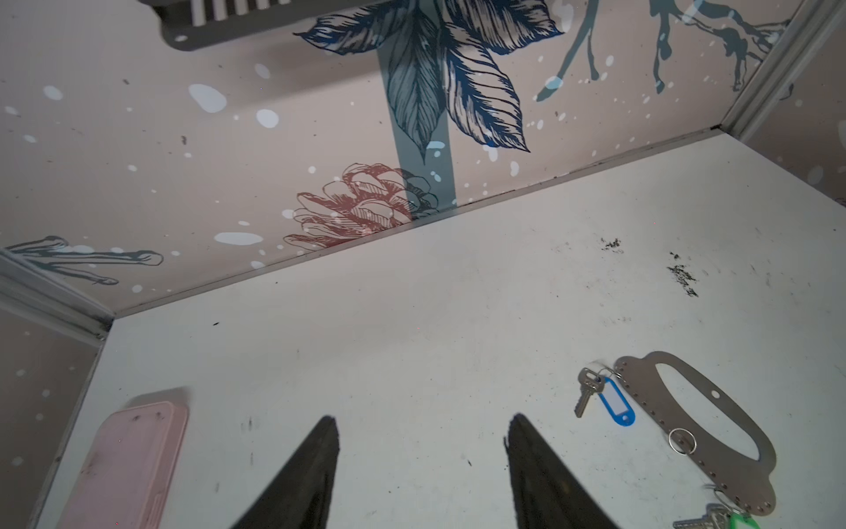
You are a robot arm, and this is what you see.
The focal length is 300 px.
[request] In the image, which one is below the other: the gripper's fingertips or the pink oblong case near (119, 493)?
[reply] the pink oblong case near (119, 493)
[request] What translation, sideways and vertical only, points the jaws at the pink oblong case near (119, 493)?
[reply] left: 0.315 metres, then down: 0.256 metres
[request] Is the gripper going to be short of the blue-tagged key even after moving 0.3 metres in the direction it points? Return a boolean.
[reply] false
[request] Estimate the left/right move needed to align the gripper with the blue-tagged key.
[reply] right: 0.215 metres
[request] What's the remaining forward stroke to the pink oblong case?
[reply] around 0.111 metres
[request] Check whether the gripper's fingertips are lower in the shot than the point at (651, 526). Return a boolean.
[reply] false
